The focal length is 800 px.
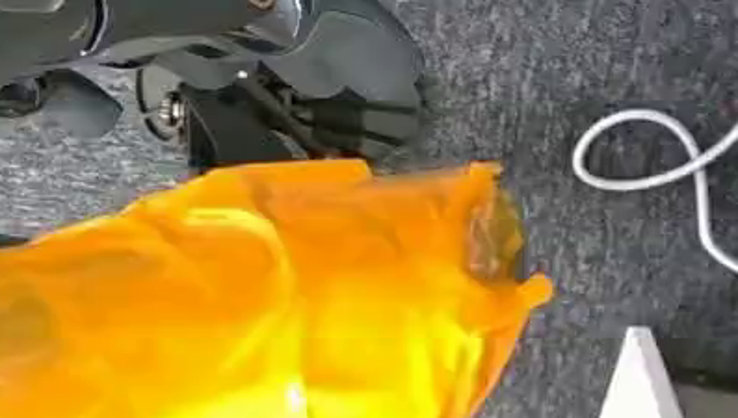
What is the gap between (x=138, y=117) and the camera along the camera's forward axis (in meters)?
0.664

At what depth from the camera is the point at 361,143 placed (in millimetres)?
633

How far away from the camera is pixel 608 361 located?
69.3 cm

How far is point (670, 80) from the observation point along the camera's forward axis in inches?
23.82

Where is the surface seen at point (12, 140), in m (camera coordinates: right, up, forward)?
(-0.320, 0.064, 0.685)

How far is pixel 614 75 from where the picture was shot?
608 millimetres

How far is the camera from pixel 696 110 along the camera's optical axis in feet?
2.002

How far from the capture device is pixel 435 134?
64.0cm

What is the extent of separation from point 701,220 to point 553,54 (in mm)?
162

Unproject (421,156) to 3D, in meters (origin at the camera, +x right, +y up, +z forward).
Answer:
(0.037, 0.039, 0.648)

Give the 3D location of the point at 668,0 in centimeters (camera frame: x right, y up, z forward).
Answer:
(19.2, 13.5, 58.8)

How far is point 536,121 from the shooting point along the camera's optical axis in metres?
0.628

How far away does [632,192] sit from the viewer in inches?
25.02
